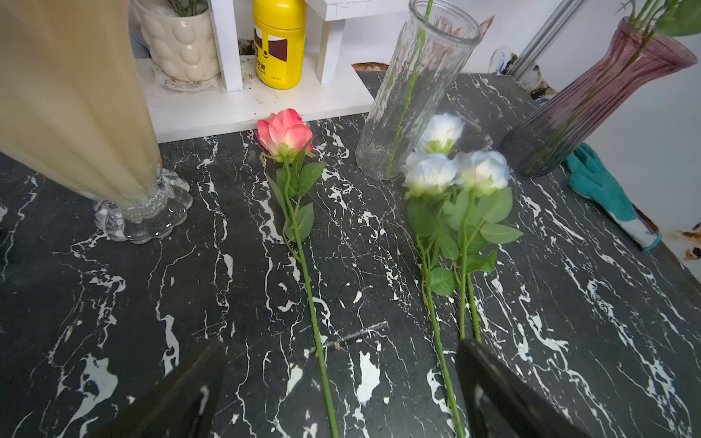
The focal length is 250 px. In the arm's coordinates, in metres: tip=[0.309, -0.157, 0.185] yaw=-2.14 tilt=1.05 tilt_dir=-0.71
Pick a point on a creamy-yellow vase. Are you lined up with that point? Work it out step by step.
Creamy-yellow vase: pixel (75, 113)
Where the gripper would land if lowered vertically: (300, 368)
Error right in the picture ≈ -0.154 m
Error up in the picture ≈ 0.113 m
Picture right, in the arm's axes = (cos(yaw), sin(yaw)) = (cos(-2.14), sin(-2.14)) = (-0.539, -0.842)
Picture up, in the arm's axes = (-sin(yaw), cos(yaw)) = (0.842, -0.539)
Move = error right × picture right + error up × picture up = -0.154 × (-0.539, -0.842) + 0.113 × (0.842, -0.539) = (0.178, 0.069) m
Target = tip + move = (0.309, -0.157) + (0.178, 0.069) = (0.487, -0.088) m
Length of the move = √(0.178² + 0.069²) = 0.191 m
Lined up (within 0.02 m)? 0.191 ≥ 0.02, so no
